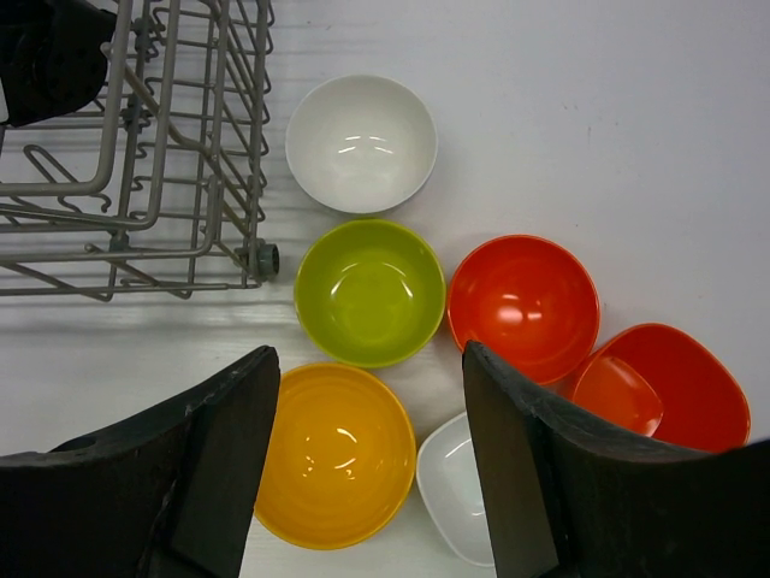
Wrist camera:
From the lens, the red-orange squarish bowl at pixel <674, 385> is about 36.5 centimeters away.
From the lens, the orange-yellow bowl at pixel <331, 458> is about 35.8 centimeters away.
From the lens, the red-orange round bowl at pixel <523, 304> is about 38.1 centimeters away.
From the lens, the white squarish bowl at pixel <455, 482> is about 36.9 centimeters away.
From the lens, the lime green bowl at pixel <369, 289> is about 39.7 centimeters away.
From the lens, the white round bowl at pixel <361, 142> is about 41.1 centimeters away.
